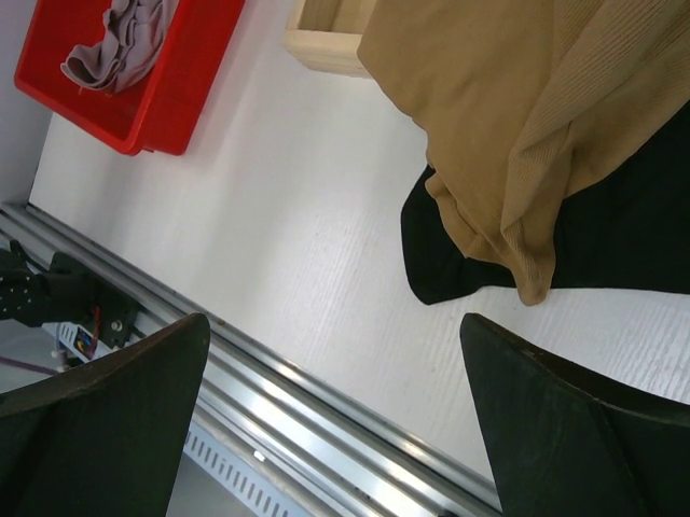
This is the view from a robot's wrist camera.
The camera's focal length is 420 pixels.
Of the spot at pixel (59,268) and the spot at pixel (239,180), the one with the larger depth is the spot at pixel (59,268).
The distance separating the spot at pixel (59,268) and the spot at pixel (98,142) is roughly 18.8 cm.
The camera sees the spot at pixel (98,142) at a depth of 59.9 cm.
The depth of the spot at pixel (504,103) is 27.4 cm.
The estimated depth of the spot at pixel (306,252) from the camera is 41.8 cm.
The camera sees the spot at pixel (598,221) at a depth of 27.0 cm.
As the crow flies, the spot at pixel (598,221) to the spot at pixel (504,103) is 9.8 cm.
